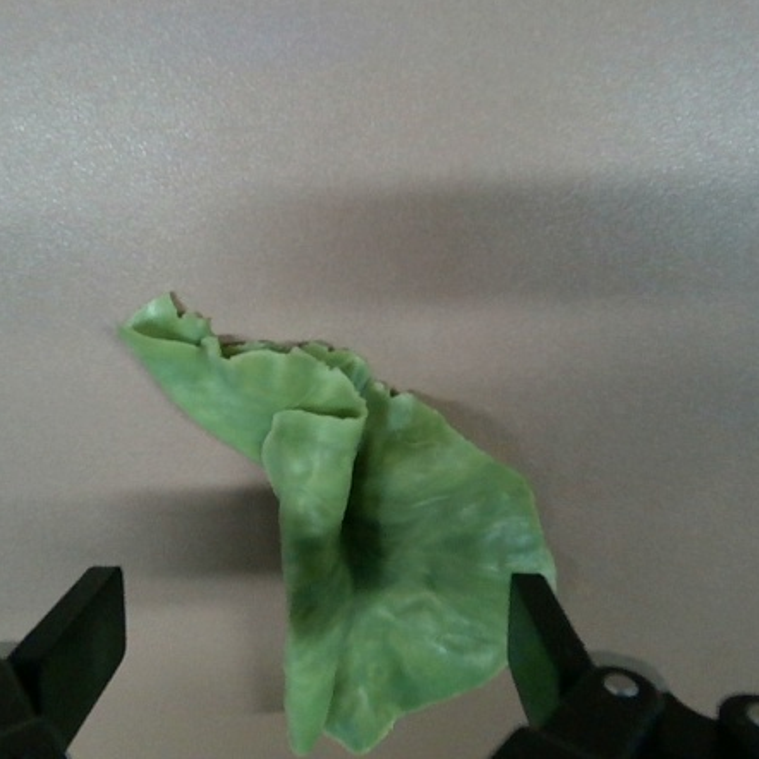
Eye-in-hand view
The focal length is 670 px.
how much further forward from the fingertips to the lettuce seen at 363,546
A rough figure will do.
About 3 cm, forward only.

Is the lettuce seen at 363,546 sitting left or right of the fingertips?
Easy: right.

